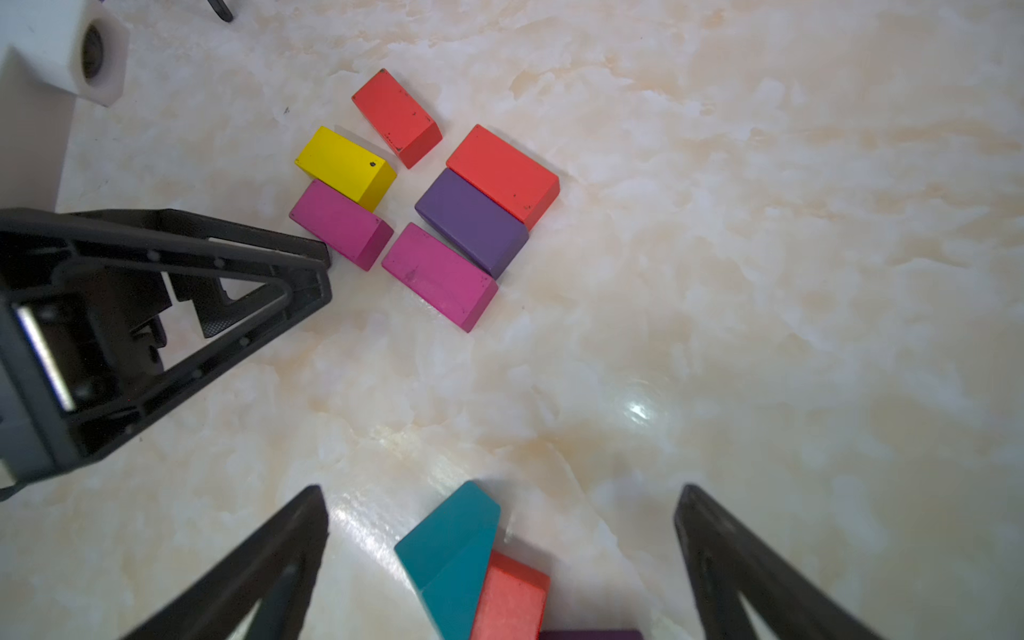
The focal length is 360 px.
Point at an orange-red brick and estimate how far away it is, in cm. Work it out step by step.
Position in the image: (510, 601)
Opposite edges: (480, 594), (544, 609)
Size in pixels = sqrt((544 - 480)**2 + (609 - 594)**2) = 66 px
Actual size ~ 2.6 cm
Distance from the camera = focal length * actual size / size in pixels = 360 * 2.6 / 66 = 14.2 cm
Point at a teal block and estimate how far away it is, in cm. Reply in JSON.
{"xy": [451, 548], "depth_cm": 14.2}
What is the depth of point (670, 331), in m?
0.171
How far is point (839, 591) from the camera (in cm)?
13.6
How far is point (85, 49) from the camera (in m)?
0.118
